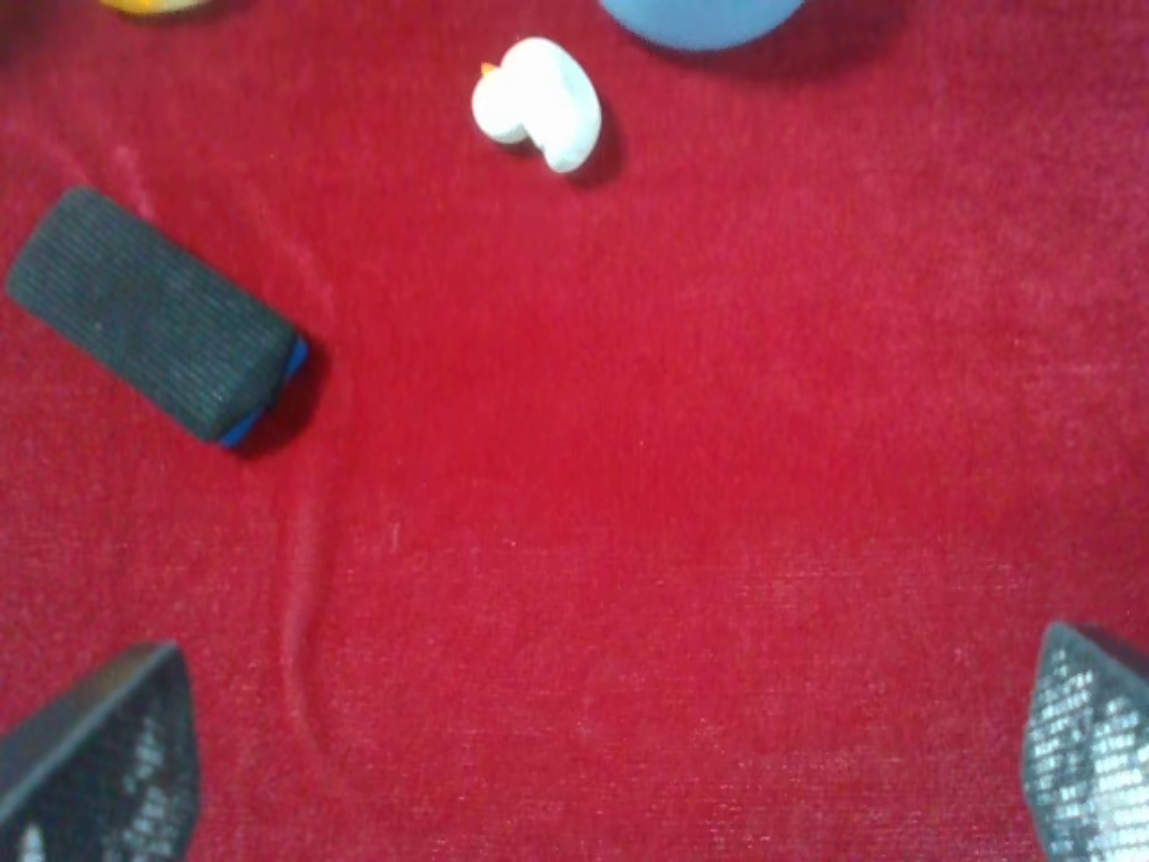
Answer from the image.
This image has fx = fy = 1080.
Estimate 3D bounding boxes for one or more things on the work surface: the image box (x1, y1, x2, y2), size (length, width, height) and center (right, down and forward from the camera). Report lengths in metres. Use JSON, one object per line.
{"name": "white duck figurine", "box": [472, 38, 601, 172], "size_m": [0.053, 0.038, 0.036], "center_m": [-0.013, -0.130, 0.445]}

